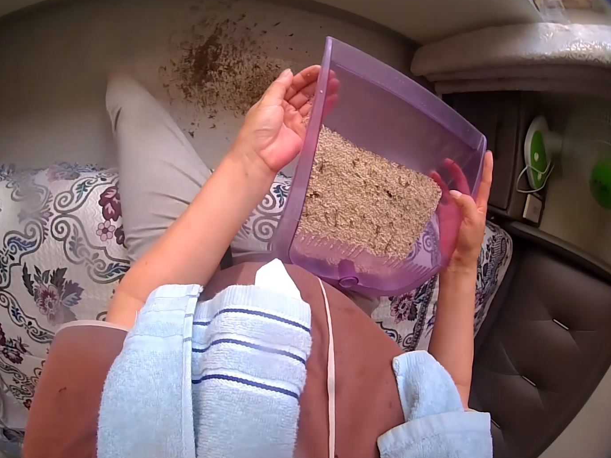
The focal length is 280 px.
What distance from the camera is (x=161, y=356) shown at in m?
0.14

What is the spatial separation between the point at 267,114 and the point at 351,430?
0.923ft

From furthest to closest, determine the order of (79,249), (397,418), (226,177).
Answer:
(79,249), (226,177), (397,418)

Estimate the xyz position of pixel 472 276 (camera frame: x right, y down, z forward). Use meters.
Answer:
(0.231, 0.062, 0.320)

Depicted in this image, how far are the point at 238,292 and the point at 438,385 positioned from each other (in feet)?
0.58

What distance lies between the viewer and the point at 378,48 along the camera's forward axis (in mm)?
851

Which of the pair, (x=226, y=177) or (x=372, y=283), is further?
(x=372, y=283)

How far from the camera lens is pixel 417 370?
0.19 meters

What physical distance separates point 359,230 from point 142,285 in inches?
10.19

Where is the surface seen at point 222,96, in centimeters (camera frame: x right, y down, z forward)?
(-24.3, -41.8, 75.9)

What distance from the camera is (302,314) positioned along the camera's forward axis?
171mm

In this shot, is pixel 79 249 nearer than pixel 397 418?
No

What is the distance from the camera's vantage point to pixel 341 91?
278 mm

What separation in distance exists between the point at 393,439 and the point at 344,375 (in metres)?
0.07

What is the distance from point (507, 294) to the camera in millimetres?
833

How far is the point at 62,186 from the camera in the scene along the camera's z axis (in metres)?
0.35

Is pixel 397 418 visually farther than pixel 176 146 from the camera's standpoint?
No

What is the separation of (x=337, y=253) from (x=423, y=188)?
14.8 centimetres

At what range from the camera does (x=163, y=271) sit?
0.23 m

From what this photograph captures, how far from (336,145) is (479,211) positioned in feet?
0.69

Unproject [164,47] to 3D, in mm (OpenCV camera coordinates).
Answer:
(-409, -577, 631)

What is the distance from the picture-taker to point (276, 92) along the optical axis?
0.870ft

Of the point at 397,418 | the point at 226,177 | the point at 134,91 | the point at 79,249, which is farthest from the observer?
the point at 134,91
